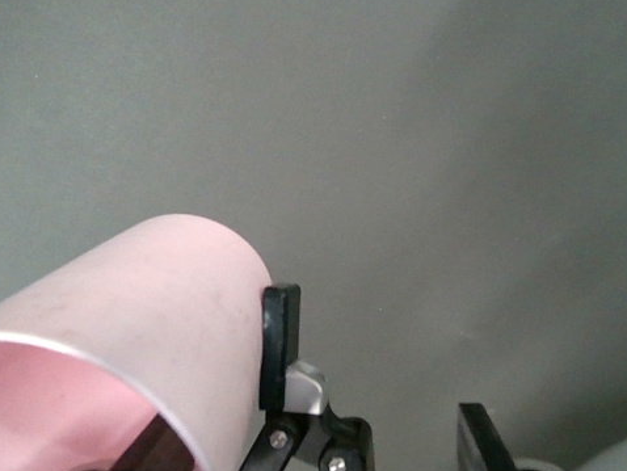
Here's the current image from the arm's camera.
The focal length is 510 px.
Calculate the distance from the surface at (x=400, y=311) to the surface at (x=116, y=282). approximately 19.7 inches
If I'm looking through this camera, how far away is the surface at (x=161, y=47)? approximately 18.7 inches
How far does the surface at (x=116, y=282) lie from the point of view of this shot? approximately 5.2 inches
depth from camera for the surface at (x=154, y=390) approximately 4.4 inches
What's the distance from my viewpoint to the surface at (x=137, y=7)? approximately 18.2 inches
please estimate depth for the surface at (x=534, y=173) approximately 20.7 inches
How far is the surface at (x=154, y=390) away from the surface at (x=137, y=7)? approximately 17.3 inches
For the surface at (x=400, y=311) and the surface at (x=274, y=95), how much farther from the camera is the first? approximately 4.2 inches
